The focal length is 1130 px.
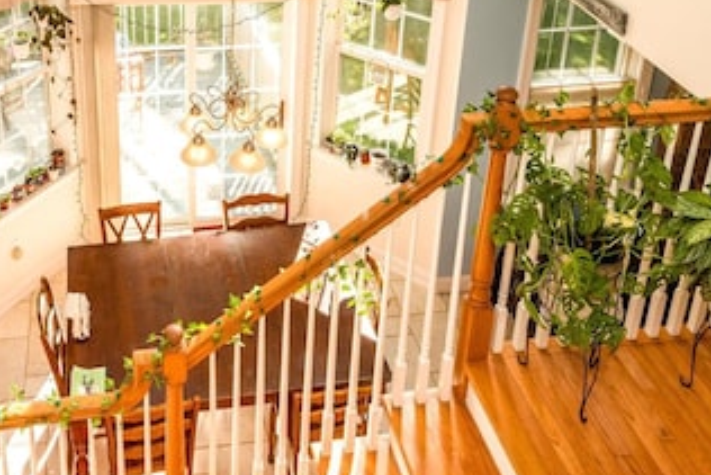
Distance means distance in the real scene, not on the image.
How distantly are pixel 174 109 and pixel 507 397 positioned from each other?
4.72m

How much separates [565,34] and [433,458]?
13.4 ft

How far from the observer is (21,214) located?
292 inches

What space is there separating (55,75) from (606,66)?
3611 mm

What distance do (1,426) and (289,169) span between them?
5266mm

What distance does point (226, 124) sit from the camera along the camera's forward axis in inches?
308

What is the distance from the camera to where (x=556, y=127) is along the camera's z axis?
12.0 ft

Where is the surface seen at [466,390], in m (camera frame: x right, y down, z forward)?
(0.39, 0.55, 4.09)

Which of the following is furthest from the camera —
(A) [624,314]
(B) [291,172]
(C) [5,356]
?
(B) [291,172]

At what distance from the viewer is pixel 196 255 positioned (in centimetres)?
665

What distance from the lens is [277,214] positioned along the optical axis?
8.25 m

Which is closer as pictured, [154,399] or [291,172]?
[154,399]

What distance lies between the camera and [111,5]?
24.2ft

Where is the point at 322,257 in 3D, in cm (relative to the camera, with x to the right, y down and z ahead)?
(-11, 6, 360)

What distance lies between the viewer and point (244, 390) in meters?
5.39

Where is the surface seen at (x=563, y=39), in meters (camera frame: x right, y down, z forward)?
(1.30, -1.25, 7.29)

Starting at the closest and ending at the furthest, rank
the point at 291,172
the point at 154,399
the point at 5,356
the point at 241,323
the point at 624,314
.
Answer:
the point at 241,323, the point at 624,314, the point at 154,399, the point at 5,356, the point at 291,172

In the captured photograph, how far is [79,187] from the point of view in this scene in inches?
312

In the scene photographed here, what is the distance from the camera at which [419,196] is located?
3.65 meters

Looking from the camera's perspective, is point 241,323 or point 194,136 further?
point 194,136

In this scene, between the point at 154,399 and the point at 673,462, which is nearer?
the point at 673,462

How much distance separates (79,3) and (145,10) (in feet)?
1.67

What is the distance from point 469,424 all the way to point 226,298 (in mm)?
2484
